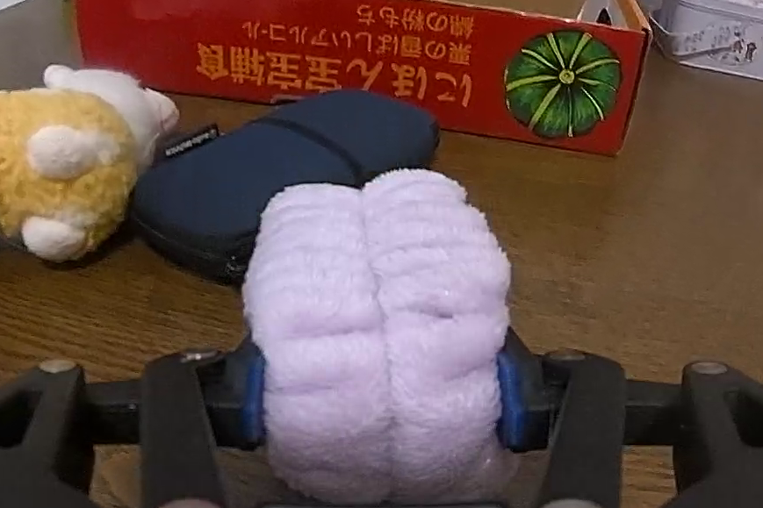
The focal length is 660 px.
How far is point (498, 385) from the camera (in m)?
0.109
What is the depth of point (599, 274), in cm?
24.4
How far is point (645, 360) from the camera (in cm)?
20.2
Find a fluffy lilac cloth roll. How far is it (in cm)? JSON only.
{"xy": [378, 311], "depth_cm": 11.4}
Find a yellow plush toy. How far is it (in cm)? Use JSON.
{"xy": [18, 165], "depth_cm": 20.0}
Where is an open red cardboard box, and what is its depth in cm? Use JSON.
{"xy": [356, 65], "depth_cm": 33.8}
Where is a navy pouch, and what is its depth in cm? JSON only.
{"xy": [284, 155], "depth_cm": 25.0}
